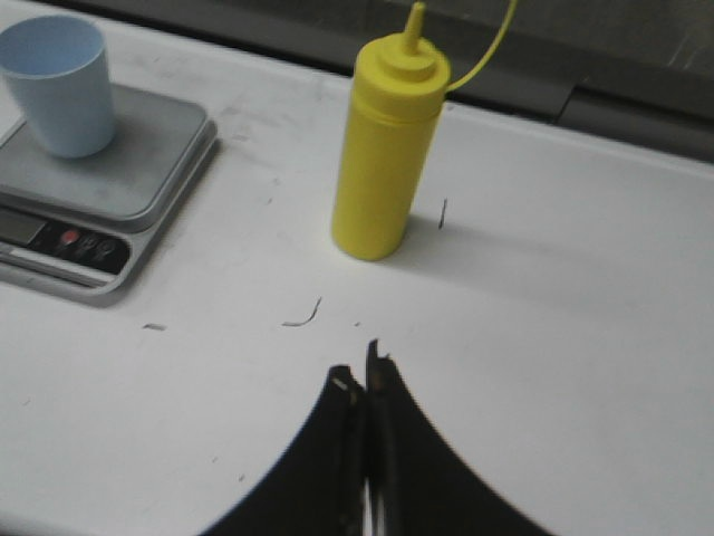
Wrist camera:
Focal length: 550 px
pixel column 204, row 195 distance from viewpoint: 48.4 cm
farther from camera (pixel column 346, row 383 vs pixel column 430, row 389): Pixel column 430, row 389
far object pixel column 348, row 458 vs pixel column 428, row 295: Pixel column 428, row 295
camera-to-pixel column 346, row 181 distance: 39.4 cm
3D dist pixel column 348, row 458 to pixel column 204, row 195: 43.4 cm
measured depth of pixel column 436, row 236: 48.8 cm
